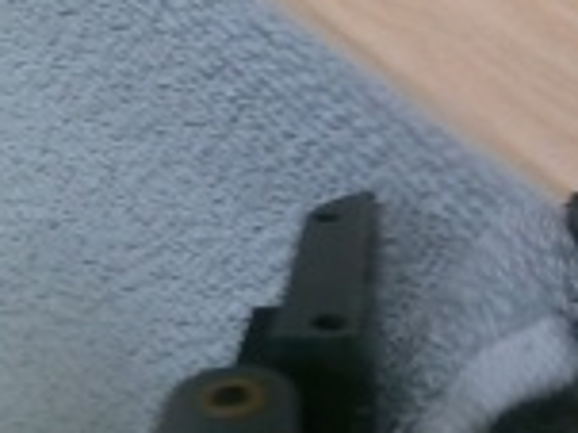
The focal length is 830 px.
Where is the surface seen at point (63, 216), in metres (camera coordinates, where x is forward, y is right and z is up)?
(0.129, -0.033, 0.000)

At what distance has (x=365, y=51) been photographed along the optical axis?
5.71 inches

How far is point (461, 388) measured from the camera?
0.292 ft

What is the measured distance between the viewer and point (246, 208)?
0.12 metres

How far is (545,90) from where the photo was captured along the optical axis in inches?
5.19

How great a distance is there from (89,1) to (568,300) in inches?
4.24

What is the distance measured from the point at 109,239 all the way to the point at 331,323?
54mm

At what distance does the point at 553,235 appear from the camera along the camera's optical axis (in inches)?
3.64

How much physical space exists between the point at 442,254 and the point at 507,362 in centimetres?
1.8

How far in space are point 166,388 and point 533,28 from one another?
84 millimetres

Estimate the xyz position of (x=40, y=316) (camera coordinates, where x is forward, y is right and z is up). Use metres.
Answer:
(0.118, -0.033, -0.013)

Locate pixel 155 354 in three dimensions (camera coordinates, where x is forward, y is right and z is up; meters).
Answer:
(0.108, -0.016, -0.017)

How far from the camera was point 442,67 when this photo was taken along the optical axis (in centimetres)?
13.9

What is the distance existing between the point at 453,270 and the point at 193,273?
37 mm

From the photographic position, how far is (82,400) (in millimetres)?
107

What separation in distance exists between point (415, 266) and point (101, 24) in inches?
3.20

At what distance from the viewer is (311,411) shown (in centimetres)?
7.5

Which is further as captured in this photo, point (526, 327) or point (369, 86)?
point (369, 86)

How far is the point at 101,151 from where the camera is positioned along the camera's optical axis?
0.14 m

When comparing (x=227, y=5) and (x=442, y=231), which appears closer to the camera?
(x=442, y=231)

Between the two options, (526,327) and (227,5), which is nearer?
(526,327)
